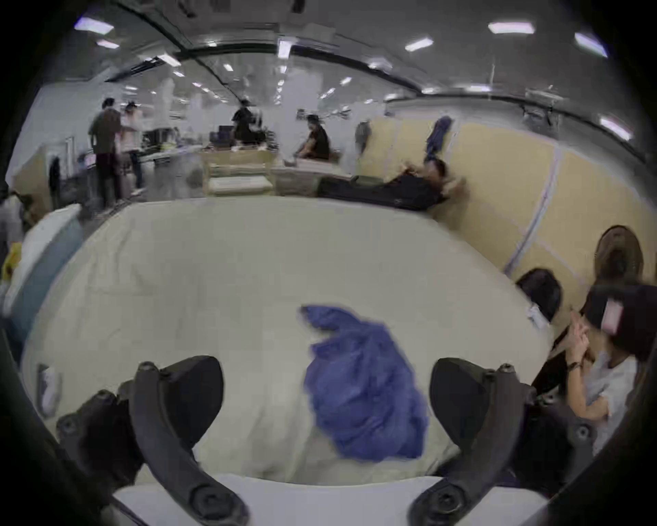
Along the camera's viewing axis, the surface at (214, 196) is 118.8 centimeters out.
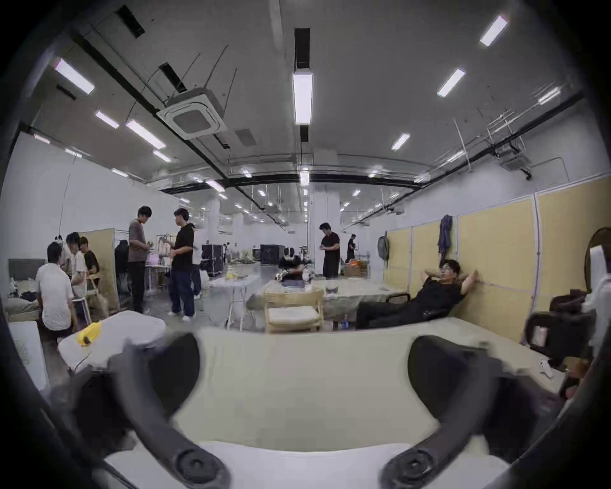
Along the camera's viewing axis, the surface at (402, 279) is 267.8 centimeters out.
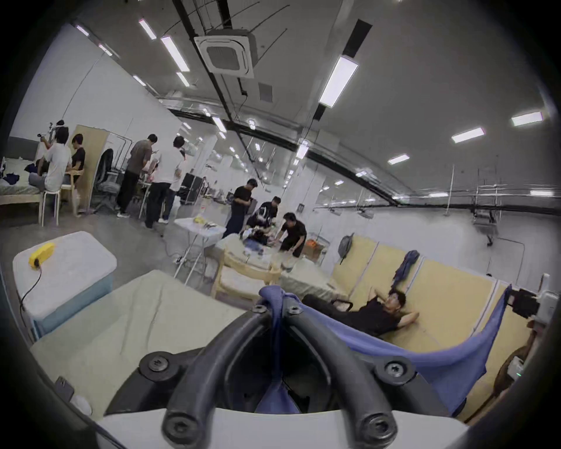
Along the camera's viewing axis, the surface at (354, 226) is 261.4 centimeters out.
